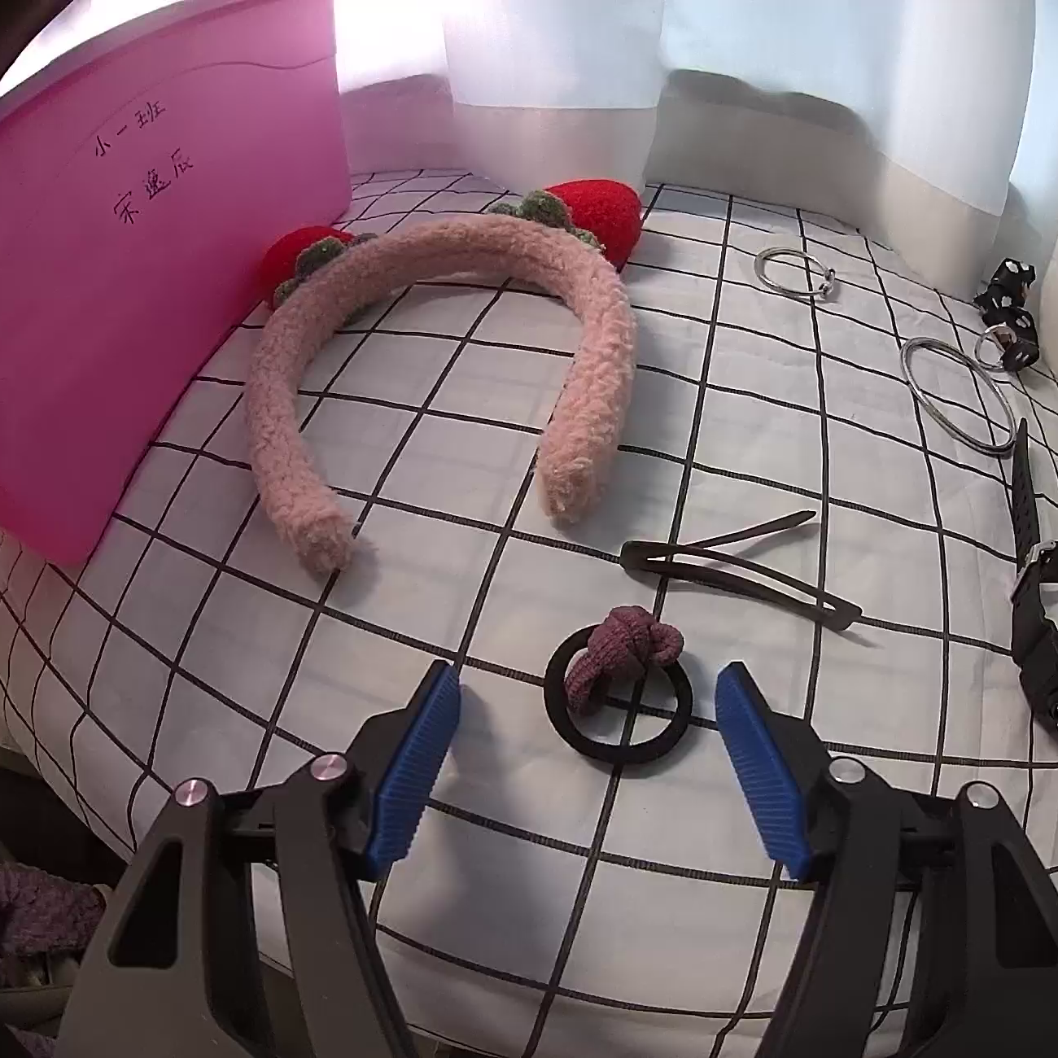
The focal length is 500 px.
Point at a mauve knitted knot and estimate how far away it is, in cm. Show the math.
Location: (630, 640)
Edges: (564, 680), (664, 623)
Apparent size = √((664 − 564)² + (680 − 623)²) = 115 px
Physical size ≈ 2.7 cm
Distance = focal length × physical size / apparent size = 500 × 2.7 / 115 = 11.7 cm
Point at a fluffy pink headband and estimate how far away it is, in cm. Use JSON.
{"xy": [576, 449], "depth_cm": 13.2}
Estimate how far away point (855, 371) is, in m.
0.183
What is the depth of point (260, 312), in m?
0.204
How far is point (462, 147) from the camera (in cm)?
26.6
